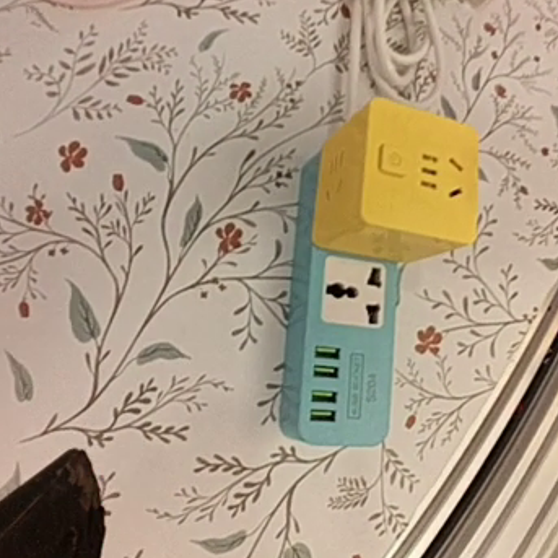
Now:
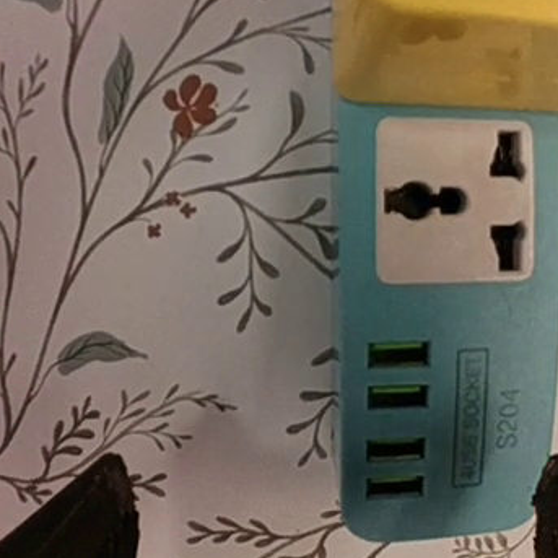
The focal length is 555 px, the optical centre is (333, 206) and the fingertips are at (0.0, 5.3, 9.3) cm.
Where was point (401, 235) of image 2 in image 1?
[331, 303]
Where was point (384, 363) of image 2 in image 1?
[321, 356]
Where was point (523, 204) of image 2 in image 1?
[379, 297]
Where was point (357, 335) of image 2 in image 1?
[311, 342]
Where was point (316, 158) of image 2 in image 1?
[284, 272]
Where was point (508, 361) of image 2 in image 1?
[371, 361]
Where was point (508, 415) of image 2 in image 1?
[371, 386]
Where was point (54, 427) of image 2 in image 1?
[125, 395]
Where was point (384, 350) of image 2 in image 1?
[321, 351]
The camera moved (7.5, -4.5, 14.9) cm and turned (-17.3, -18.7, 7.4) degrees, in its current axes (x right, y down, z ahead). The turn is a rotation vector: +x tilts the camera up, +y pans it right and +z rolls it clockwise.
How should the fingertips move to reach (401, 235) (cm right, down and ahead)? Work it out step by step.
In image 1: (331, 303)
Lens distortion: small
With the camera's turn undone = (331, 303) rotated by (17.3, 18.7, -7.4) degrees = (521, 121)
Disparity in x = 521 - 401 = 120 px
Pixels from centre = 521 - 333 = 188 px
Depth = (focal length * move right - pixels from centre * move ahead) / disparity = (555 * 7.5 - 188 * 14.9) / 120 = (4162.5 - 2801.2) / 120 = 1361.3 / 120 = 11.3 cm
Right of the camera = (x - centre x) * depth / focal length = (401 - 333) * 11.3 / 555 = 1.4 cm
Down from the camera = (y - centre y) * depth / focal length = (235 - 206) * 11.3 / 555 = 0.6 cm
Offset = (right, down, depth) - fingertips = (1.4, 0.6, 11.3) - (0.0, 5.3, 9.3) = (1.4, -4.7, 2.0) cm
Between the fingers? no
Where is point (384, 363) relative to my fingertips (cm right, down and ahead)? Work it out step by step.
In image 1: (321, 356)
Lens distortion: small
With the camera's turn undone = (321, 356) rotated by (17.3, 18.7, -7.4) degrees = (515, 175)
Disparity in y = 175 - 363 = -188 px
Pixels from centre = 175 - 206 = -31 px
Depth = (focal length * move down - pixels from centre * move ahead) / disparity = (555 * (-4.5) - (-31) * 14.9) / (-188) = (-2497.5 - (-461.9)) / (-188) = -2035.6 / (-188) = 10.8 cm
Right of the camera = (x - centre x) * depth / focal length = (384 - 333) * 10.8 / 555 = 1.0 cm
Down from the camera = (y - centre y) * depth / focal length = (363 - 206) * 10.8 / 555 = 3.1 cm
Offset = (right, down, depth) - fingertips = (1.0, 3.1, 10.8) - (0.0, 5.3, 9.3) = (1.0, -2.2, 1.5) cm
Between the fingers? no
